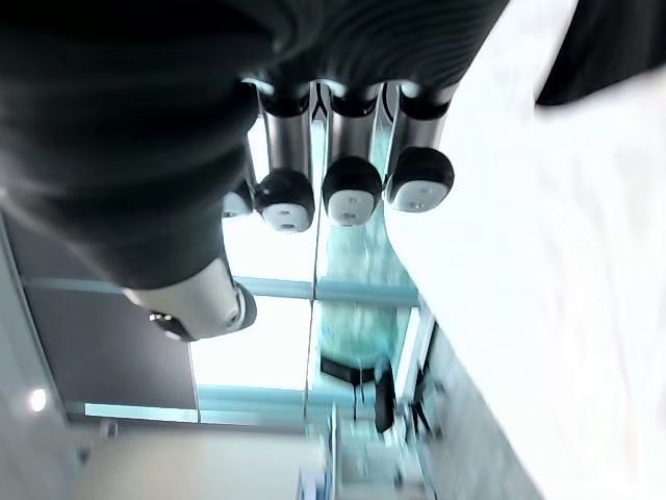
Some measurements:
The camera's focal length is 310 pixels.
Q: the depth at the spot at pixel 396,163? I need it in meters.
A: 0.109 meters
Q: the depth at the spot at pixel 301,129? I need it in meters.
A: 0.103 meters
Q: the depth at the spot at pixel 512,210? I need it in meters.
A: 0.500 meters
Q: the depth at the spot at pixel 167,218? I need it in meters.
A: 0.069 meters
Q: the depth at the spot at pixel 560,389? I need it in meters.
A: 0.420 meters
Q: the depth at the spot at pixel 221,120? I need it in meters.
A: 0.058 meters
